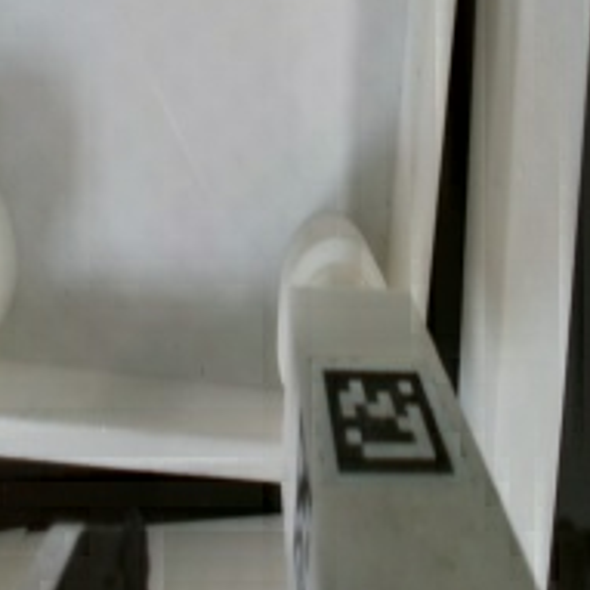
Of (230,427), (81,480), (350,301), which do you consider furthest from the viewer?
(81,480)

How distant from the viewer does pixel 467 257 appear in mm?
159

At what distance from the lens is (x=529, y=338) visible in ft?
0.452

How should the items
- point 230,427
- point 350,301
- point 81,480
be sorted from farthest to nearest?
point 81,480 → point 230,427 → point 350,301

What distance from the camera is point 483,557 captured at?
70mm

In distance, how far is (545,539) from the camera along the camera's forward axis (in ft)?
0.480

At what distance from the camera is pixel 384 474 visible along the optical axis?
0.261 feet

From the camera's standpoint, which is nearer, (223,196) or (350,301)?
(350,301)

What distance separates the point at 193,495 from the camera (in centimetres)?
17.1

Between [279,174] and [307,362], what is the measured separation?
0.066 m

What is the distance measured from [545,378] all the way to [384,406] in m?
0.074

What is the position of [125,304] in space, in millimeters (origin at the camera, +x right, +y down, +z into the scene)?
(-54, 2, 160)

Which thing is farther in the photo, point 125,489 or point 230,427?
point 125,489

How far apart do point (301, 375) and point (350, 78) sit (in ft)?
0.250

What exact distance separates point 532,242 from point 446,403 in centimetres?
6.0

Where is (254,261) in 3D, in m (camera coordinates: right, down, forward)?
(-0.013, -0.006, 0.160)

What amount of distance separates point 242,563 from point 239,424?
28 millimetres

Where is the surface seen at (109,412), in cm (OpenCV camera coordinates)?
(-5.4, 1.9, 14.6)

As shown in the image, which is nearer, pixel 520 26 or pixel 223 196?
pixel 520 26

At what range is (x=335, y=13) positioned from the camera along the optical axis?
151 millimetres

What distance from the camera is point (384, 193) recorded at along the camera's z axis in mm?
159

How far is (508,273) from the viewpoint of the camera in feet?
0.443

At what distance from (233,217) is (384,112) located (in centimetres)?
5.2
